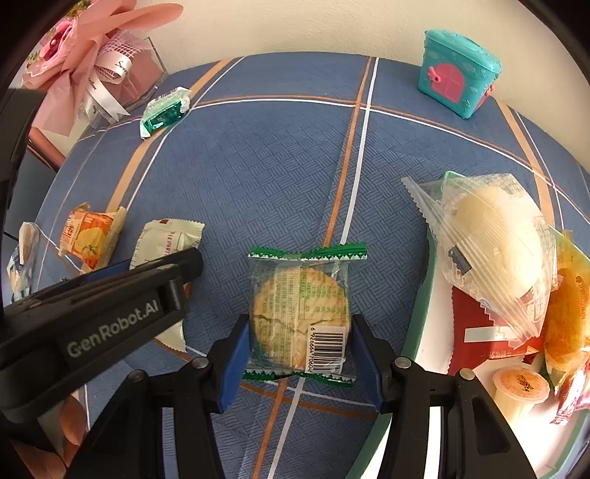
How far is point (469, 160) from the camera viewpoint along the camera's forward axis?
5.44 inches

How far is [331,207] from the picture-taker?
0.463 feet

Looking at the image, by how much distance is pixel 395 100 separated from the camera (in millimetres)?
167

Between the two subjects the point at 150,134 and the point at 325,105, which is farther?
the point at 150,134

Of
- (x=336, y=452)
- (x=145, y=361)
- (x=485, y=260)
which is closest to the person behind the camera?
(x=485, y=260)

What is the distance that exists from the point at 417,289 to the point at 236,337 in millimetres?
101

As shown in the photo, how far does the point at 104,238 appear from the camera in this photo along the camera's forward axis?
13.8 centimetres

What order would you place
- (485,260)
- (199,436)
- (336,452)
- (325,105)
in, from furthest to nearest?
(325,105), (336,452), (485,260), (199,436)

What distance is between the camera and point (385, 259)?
0.128 m

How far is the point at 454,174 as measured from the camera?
0.354ft

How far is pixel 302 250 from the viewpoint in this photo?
13.5 cm

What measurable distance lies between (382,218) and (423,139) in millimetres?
89

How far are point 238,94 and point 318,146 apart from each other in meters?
0.134

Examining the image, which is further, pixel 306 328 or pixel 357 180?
pixel 357 180

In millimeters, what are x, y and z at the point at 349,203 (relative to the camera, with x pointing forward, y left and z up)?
(141, -32, 36)

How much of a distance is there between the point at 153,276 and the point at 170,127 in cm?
22.9

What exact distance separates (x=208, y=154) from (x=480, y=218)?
0.643ft

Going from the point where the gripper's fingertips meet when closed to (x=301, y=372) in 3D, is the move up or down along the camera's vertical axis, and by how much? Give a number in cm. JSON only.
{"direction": "down", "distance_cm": 2.1}

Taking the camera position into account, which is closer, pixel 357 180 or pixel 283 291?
pixel 283 291

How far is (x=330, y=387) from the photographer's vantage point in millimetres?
111

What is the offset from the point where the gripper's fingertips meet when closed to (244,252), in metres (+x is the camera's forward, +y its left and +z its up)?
(0.011, 0.035, 0.041)

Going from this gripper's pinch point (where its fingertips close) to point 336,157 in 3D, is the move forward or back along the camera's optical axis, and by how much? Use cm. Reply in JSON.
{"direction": "forward", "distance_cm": 2.2}

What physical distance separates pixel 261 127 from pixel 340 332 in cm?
17.1

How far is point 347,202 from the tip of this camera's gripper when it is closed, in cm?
8.0

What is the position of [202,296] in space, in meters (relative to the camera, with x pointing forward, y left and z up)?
(0.136, 0.062, -0.024)

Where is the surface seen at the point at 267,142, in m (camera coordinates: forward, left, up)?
(0.164, 0.025, 0.094)

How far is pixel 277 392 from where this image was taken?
0.374ft
